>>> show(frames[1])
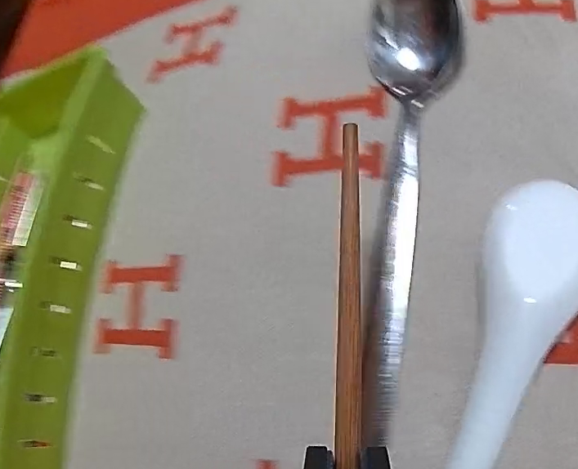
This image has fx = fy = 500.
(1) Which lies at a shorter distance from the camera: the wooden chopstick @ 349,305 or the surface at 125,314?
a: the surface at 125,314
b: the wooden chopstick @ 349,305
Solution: b
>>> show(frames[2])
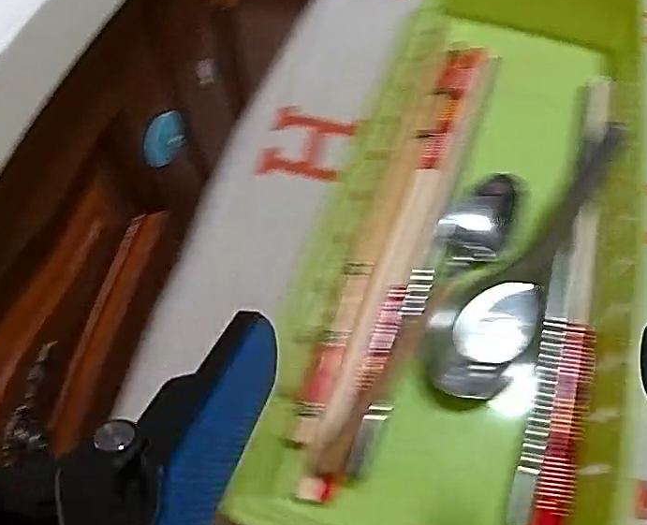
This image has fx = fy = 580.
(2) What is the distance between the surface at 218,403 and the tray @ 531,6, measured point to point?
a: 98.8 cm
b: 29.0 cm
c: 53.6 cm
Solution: b
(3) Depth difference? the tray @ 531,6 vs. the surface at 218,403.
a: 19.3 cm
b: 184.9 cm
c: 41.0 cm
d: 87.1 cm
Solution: a
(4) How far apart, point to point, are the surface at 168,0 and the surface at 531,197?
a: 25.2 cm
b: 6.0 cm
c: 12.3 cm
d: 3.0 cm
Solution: a
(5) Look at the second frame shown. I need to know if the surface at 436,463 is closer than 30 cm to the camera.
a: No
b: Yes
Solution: b
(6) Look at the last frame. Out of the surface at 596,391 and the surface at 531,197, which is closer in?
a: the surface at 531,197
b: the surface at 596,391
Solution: b
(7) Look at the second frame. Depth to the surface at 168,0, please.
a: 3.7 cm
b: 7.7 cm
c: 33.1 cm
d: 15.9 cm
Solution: c
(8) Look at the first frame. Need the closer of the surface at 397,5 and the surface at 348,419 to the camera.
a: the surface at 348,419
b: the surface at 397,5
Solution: a
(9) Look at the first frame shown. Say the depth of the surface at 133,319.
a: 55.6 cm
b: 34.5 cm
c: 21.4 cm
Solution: c
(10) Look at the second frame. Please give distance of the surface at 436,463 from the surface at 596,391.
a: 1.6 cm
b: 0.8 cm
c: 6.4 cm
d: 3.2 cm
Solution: c
